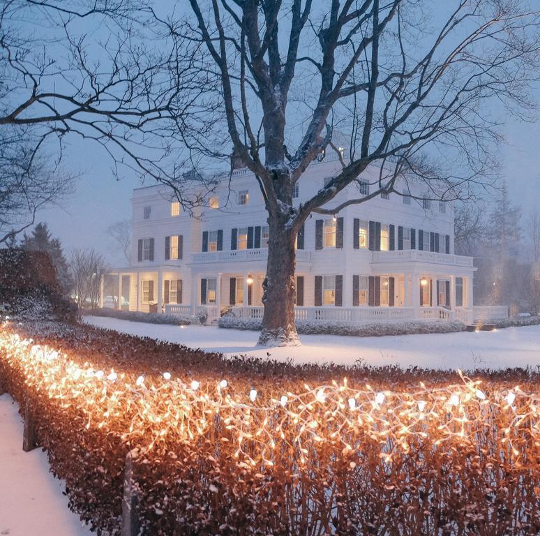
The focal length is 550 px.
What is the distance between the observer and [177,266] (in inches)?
1372

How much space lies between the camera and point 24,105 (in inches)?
376

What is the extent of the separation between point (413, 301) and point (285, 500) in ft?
83.6

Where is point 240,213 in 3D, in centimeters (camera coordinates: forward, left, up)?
(3225, 173, 319)

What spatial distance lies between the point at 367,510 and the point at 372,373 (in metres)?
2.76

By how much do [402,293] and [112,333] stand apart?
22.5m

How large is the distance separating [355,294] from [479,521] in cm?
2583

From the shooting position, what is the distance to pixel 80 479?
4547 millimetres

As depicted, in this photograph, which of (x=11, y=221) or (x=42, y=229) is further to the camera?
(x=42, y=229)

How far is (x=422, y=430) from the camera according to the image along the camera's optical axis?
335 cm

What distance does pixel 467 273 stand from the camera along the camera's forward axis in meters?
31.8

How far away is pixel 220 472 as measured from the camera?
3.17 meters

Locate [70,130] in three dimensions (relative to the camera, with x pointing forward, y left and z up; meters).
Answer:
(10.65, 3.83, 2.63)

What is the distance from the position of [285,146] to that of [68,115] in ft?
26.4

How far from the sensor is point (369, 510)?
304cm

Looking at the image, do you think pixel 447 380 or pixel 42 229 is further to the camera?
pixel 42 229

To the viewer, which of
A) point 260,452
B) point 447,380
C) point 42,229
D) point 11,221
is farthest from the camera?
point 42,229

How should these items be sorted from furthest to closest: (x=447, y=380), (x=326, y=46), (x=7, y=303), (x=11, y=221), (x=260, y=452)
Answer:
(x=11, y=221) > (x=7, y=303) > (x=326, y=46) > (x=447, y=380) > (x=260, y=452)

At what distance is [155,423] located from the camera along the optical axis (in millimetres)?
3717

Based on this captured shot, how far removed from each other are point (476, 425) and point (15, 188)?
1893 cm

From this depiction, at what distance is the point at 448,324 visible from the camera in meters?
26.5

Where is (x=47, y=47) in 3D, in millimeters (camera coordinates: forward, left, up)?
(9703, 3892, 3855)

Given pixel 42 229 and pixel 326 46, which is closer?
pixel 326 46
